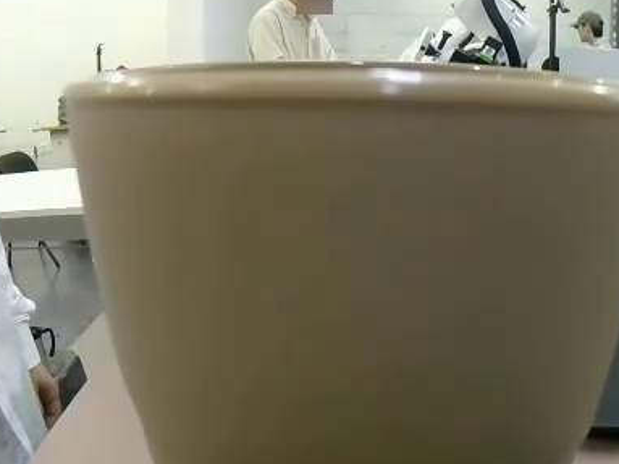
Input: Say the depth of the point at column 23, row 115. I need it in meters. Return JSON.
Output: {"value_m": 3.951}
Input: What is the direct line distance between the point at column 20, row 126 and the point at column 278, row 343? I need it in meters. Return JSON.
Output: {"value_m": 4.538}
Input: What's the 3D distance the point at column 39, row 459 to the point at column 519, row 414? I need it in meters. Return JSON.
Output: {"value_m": 0.318}
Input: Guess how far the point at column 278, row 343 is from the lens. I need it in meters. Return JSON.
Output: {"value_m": 0.061}
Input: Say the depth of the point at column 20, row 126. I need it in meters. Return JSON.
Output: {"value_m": 3.973}
